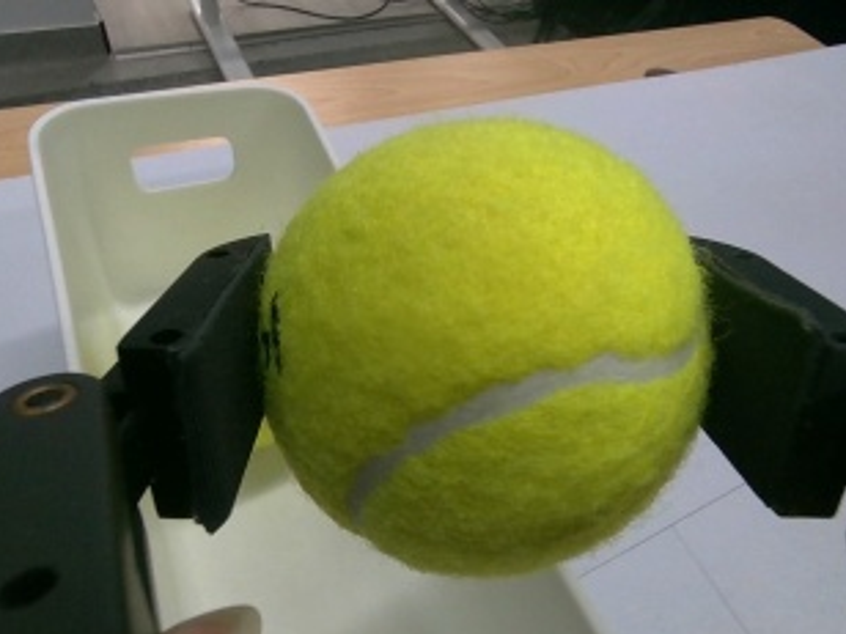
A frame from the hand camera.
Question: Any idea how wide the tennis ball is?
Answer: 5.4 centimeters

